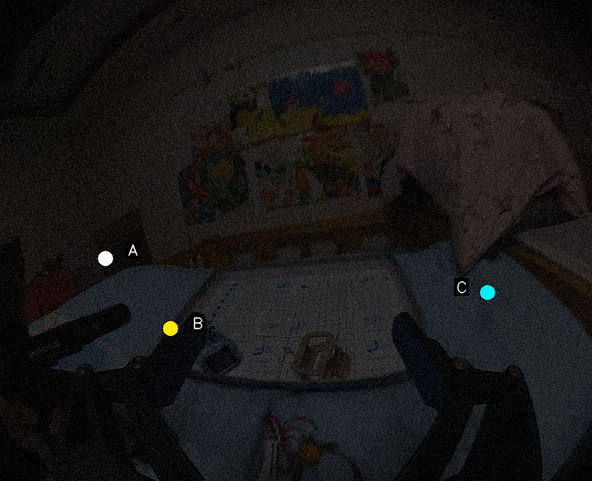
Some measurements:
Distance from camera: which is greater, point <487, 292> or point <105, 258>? Point <105, 258>.
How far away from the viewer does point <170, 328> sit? ~307mm.
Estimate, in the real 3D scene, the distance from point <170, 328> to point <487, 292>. ~459mm.
